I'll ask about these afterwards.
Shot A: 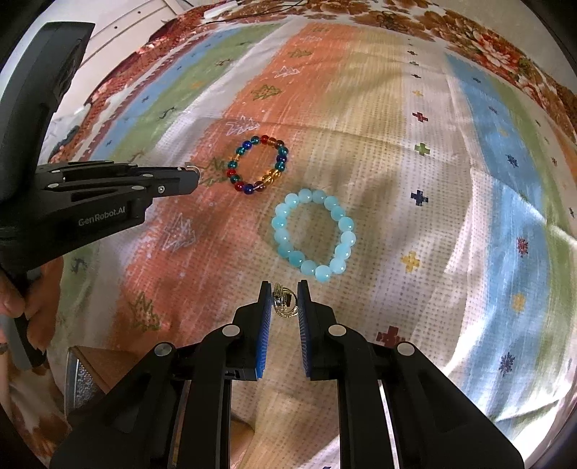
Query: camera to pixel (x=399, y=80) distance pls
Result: 21.9 cm
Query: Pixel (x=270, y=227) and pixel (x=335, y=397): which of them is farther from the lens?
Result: pixel (x=270, y=227)
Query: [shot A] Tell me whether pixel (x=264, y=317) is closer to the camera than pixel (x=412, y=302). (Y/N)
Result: Y
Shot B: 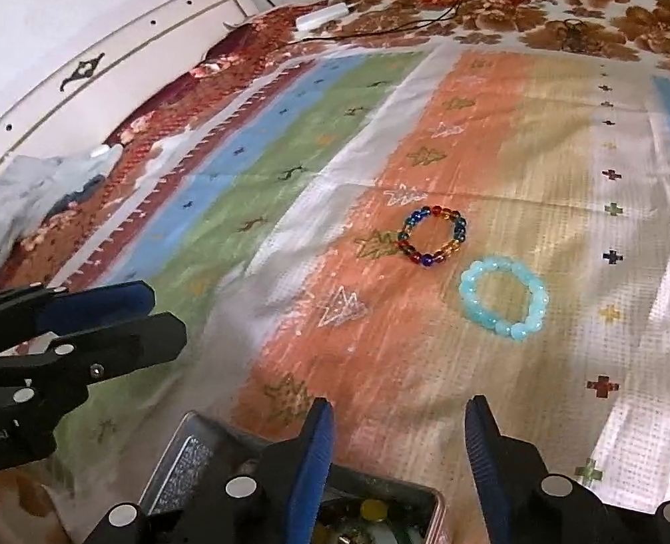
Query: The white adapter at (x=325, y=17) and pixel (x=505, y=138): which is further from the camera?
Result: the white adapter at (x=325, y=17)
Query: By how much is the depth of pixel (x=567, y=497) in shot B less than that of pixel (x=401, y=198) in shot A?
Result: 10.0 cm
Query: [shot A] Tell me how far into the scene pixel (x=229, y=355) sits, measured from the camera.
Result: 6.7 cm
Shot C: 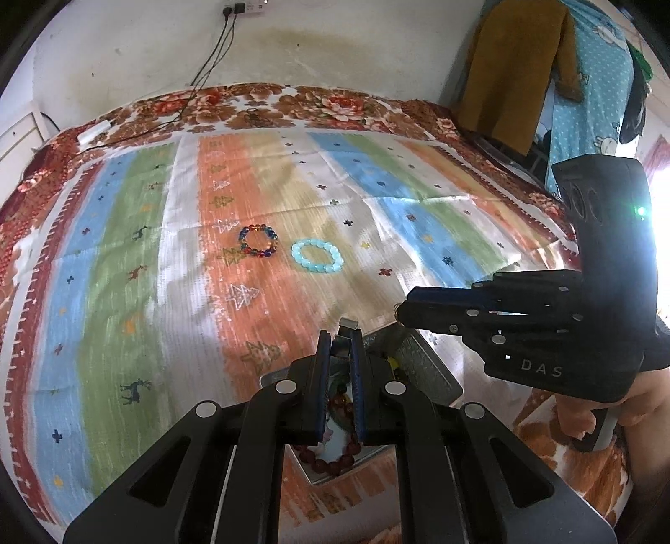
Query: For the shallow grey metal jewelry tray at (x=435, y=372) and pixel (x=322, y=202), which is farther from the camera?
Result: pixel (x=322, y=202)
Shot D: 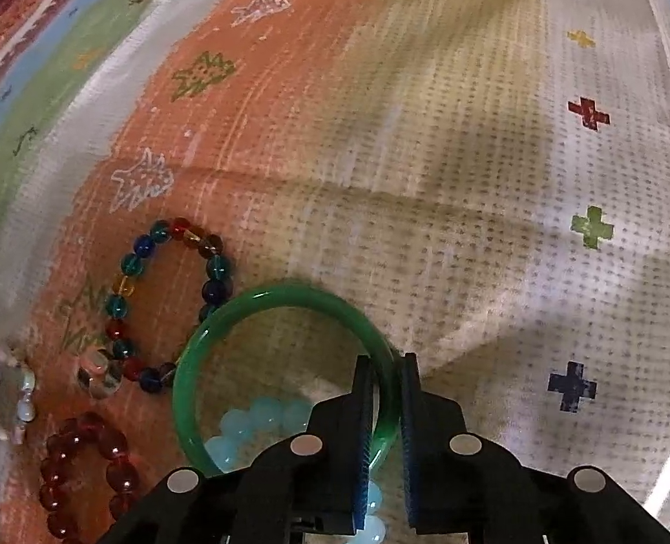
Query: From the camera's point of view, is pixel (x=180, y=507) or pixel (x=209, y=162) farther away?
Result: pixel (x=209, y=162)
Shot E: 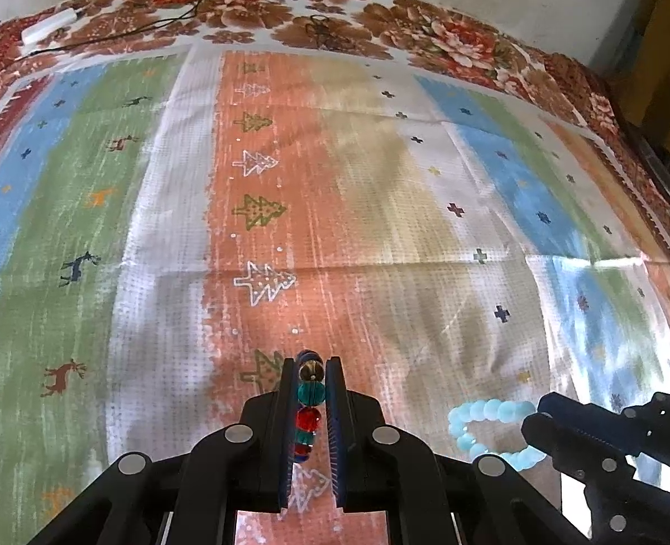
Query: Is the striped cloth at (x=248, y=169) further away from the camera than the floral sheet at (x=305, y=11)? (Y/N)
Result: N
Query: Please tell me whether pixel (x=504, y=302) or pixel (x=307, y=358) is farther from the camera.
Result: pixel (x=504, y=302)
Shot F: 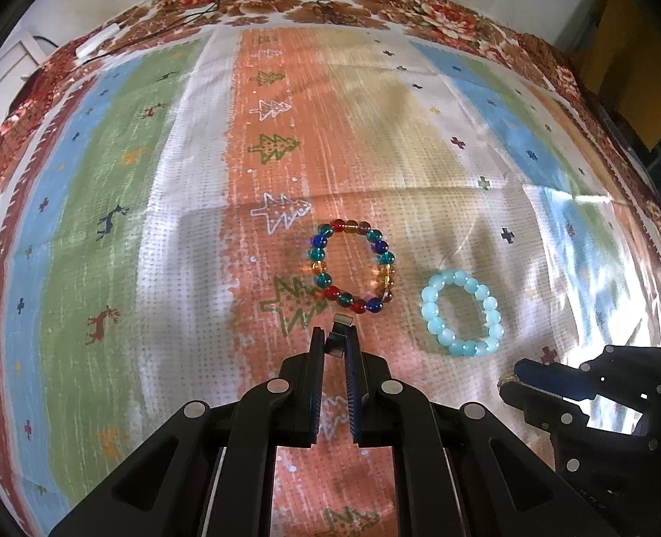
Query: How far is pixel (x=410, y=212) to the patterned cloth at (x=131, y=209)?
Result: 22.2 cm
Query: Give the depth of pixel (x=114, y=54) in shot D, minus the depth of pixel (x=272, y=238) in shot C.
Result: -13.9 cm
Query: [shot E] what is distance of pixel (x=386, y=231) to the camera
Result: 28.7 cm
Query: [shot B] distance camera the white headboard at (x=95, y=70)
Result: 82.7 cm
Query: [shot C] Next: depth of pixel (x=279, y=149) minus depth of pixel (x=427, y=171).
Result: -11.4 cm
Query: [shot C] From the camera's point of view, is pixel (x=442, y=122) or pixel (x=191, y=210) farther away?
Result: pixel (x=442, y=122)
